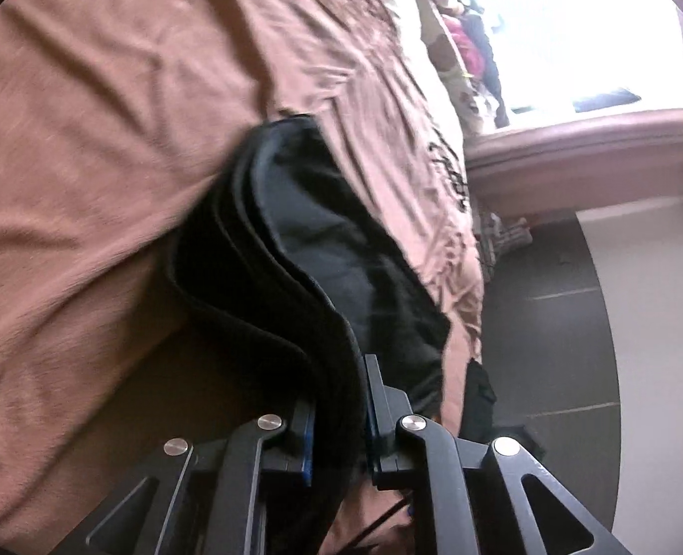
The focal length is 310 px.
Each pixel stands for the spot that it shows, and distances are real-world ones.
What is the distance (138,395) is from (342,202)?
0.729 feet

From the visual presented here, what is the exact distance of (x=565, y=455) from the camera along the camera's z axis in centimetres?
101.5

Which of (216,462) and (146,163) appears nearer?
(216,462)

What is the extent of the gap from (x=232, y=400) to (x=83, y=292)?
100mm

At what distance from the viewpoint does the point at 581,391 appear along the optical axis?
1140 mm

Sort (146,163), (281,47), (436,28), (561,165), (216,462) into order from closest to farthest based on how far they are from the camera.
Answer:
1. (216,462)
2. (146,163)
3. (281,47)
4. (436,28)
5. (561,165)

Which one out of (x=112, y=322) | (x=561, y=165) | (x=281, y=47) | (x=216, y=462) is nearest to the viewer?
(x=216, y=462)

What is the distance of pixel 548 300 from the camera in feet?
4.959

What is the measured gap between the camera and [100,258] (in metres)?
0.106

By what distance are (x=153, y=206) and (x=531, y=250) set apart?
6.903 feet

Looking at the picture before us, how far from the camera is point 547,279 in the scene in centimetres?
157.7

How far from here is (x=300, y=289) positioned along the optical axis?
0.116 m

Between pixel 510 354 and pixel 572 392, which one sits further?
pixel 510 354

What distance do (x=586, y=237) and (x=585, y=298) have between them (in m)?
0.461

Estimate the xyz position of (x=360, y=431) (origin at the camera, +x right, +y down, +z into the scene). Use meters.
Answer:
(0.006, 0.047, 0.084)

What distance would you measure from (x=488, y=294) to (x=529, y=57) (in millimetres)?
1719

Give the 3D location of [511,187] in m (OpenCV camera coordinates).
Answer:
(1.021, -0.542, 1.584)

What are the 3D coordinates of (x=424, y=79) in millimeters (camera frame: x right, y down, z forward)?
(288, -681, 863)

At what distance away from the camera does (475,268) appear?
2.460 ft

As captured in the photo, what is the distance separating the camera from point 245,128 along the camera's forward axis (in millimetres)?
202

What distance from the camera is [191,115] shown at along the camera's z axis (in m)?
0.161

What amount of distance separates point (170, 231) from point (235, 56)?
17.3 centimetres

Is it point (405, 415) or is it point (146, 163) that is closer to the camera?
point (405, 415)
